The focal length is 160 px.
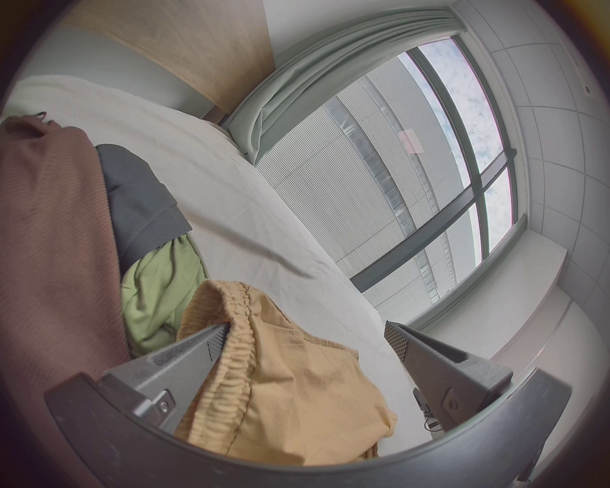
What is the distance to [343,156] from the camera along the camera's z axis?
102.4 centimetres

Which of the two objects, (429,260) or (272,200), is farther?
(429,260)

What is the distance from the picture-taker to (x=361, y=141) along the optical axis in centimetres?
98.1

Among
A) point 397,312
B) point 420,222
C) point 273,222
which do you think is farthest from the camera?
point 397,312

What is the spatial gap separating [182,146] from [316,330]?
0.53 m

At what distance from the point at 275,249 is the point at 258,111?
0.75m

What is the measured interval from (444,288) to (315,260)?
1.81m

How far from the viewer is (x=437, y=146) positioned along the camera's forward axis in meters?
0.99

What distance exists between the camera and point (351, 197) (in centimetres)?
114.5

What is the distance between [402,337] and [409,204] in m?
1.44

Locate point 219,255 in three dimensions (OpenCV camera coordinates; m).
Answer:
(-0.131, 0.016, 0.236)

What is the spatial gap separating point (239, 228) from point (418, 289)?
71.75 inches

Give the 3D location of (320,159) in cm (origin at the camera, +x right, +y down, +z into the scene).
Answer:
(10.5, -57.7, 102.6)

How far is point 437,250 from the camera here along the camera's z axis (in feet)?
4.28

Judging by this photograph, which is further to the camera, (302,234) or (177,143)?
(302,234)

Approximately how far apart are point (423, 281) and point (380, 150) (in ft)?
4.32

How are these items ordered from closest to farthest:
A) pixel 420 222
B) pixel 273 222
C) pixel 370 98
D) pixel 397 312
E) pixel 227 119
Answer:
pixel 273 222, pixel 227 119, pixel 370 98, pixel 420 222, pixel 397 312

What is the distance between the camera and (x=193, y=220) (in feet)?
0.73

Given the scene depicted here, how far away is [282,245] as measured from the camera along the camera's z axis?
1.609ft

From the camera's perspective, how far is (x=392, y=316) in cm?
160.0

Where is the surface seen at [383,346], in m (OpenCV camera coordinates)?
(0.468, 0.596, 0.819)

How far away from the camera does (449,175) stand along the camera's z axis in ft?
3.62

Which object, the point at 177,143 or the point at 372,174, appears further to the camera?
the point at 372,174
